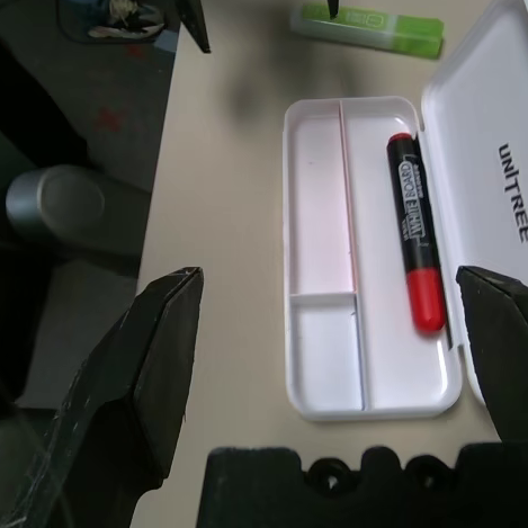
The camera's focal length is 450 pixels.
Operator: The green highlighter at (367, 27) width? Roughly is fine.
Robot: 3cm
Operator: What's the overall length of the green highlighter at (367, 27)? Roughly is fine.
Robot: 11cm
